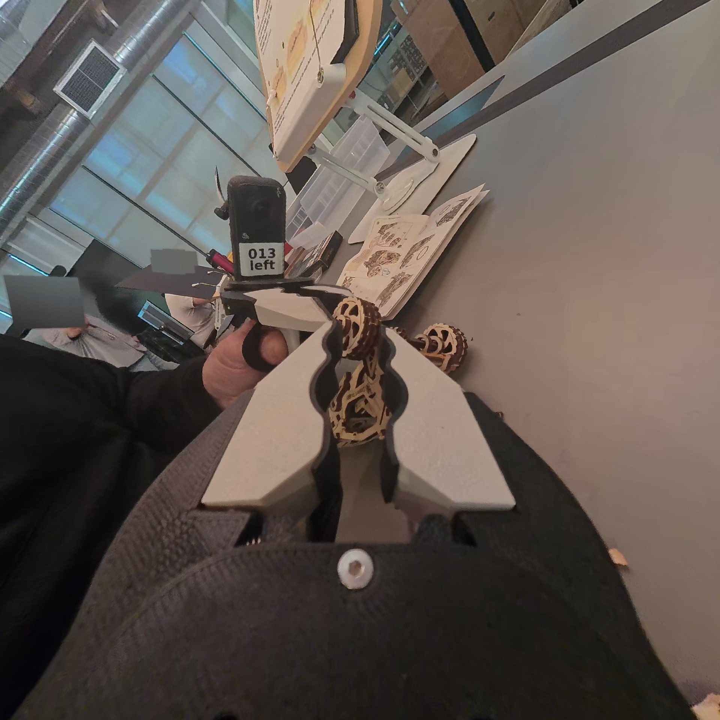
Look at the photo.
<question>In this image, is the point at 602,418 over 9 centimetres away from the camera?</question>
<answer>yes</answer>
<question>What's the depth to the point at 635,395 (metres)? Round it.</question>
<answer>0.12 metres</answer>
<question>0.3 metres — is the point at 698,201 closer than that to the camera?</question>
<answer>yes</answer>
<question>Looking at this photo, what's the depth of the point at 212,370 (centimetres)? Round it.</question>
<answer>25 centimetres</answer>
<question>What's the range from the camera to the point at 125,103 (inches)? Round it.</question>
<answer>156 inches</answer>
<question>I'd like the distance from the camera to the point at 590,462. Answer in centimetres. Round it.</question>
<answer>12 centimetres</answer>
